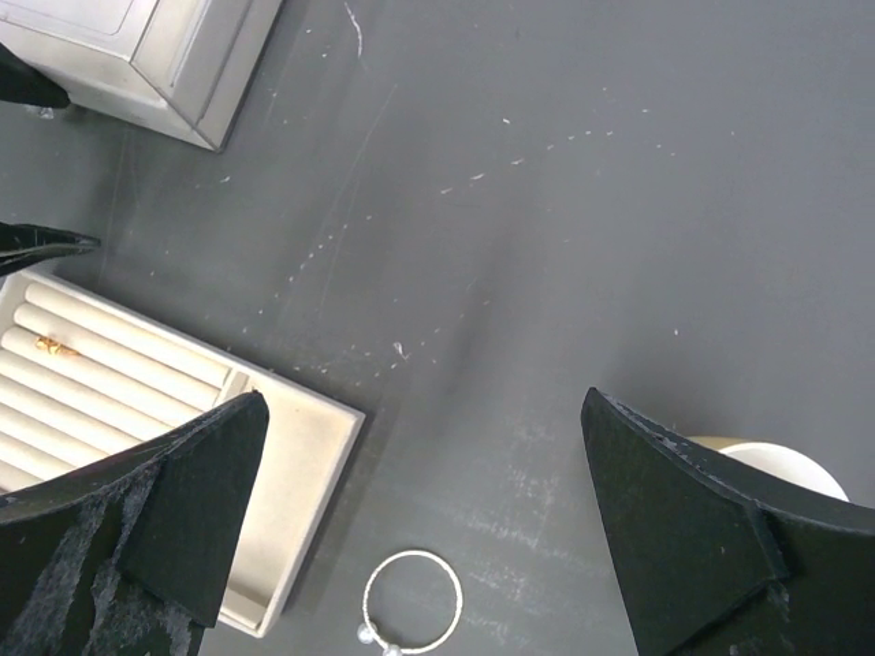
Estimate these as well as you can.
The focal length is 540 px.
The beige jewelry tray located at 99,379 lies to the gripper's left.
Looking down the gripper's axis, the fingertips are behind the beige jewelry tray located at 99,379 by 4.2 inches.
